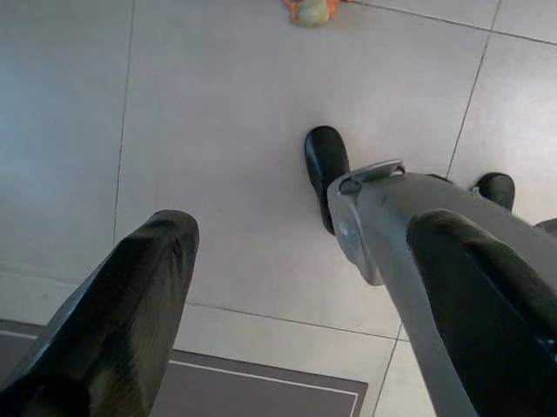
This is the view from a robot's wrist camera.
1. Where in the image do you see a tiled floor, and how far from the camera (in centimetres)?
x=218, y=130, 58.5 centimetres
